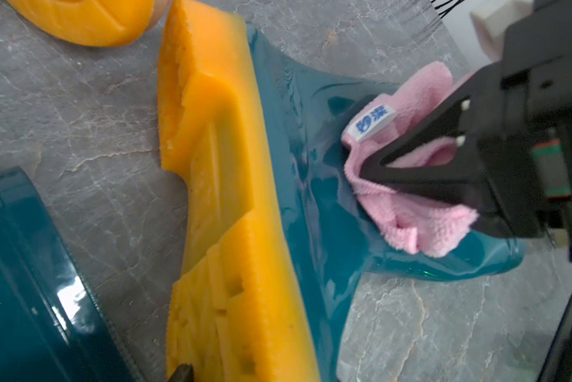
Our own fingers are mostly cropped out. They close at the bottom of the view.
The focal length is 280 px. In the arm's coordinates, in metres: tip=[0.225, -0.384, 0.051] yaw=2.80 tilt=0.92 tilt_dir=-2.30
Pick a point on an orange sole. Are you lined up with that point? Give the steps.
Orange sole: pixel (224, 207)
Spot straight below the gripper: (212, 360)
Gap right in the image ≈ -0.018 m (measured parallel to the ground, though from here the point appears right of the landing spot)
Gap up in the image ≈ 0.050 m
Image right, in the arm's axes = (cos(yaw), sin(yaw)) = (cos(2.80), sin(2.80)) = (-0.942, 0.335)
Image up, in the arm's axes = (-sin(yaw), cos(yaw)) = (-0.335, -0.942)
Move = gap right · image right + gap up · image up = -0.018 · (-0.942, 0.335) + 0.050 · (-0.335, -0.942) = (0.000, -0.053) m
New position = tip + move = (0.225, -0.384) + (0.000, -0.053) = (0.225, -0.437) m
Distance to move = √(0.000² + (-0.053)²) = 0.053 m
Lined up (within 0.02 m)? 0.053 ≥ 0.02, so no
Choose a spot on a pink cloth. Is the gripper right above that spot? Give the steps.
Pink cloth: pixel (418, 219)
Spot straight below the gripper: (212, 360)
Gap right in the image ≈ 0.091 m
Gap up in the image ≈ 0.063 m
Image right, in the arm's axes = (cos(yaw), sin(yaw)) = (cos(2.80), sin(2.80)) = (-0.942, 0.335)
Image up, in the arm's axes = (-sin(yaw), cos(yaw)) = (-0.335, -0.942)
Move = gap right · image right + gap up · image up = 0.091 · (-0.942, 0.335) + 0.063 · (-0.335, -0.942) = (-0.107, -0.029) m
New position = tip + move = (0.225, -0.384) + (-0.107, -0.029) = (0.118, -0.413) m
Distance to move = √((-0.107)² + (-0.029)²) = 0.111 m
Lined up (within 0.02 m)? 0.111 ≥ 0.02, so no
